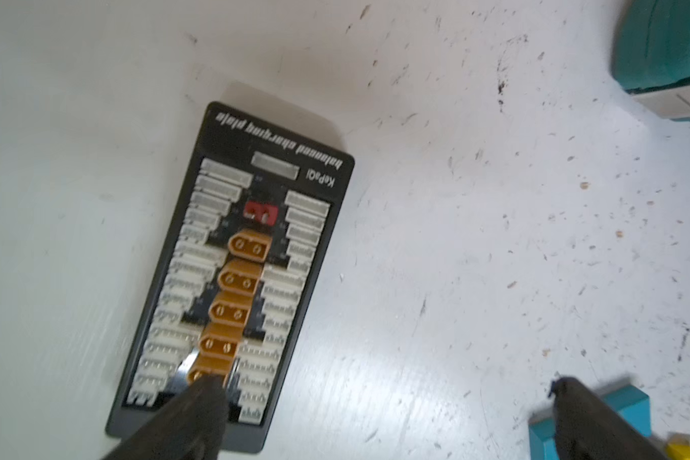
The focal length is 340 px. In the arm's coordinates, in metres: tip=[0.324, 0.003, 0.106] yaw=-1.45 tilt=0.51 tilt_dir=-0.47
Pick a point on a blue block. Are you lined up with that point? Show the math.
Blue block: pixel (627, 400)
Spot straight below the gripper: (337, 291)
Offset right in the picture ≈ 0.201 m
Offset up in the picture ≈ -0.090 m
Picture right, in the arm's axes = (cos(yaw), sin(yaw)) = (cos(-1.45), sin(-1.45)) = (0.121, -0.993)
Picture up, in the arm's axes = (-sin(yaw), cos(yaw)) = (0.993, 0.121)
Move = offset right · picture right + offset up · picture up = 0.201 · (0.121, -0.993) + (-0.090) · (0.993, 0.121) = (-0.065, -0.210) m
New position = tip + move = (0.324, 0.003) + (-0.065, -0.210) = (0.259, -0.207) m
Distance to move = √((-0.065)² + (-0.210)²) = 0.220 m
Lined up (within 0.02 m)? 0.220 ≥ 0.02, so no
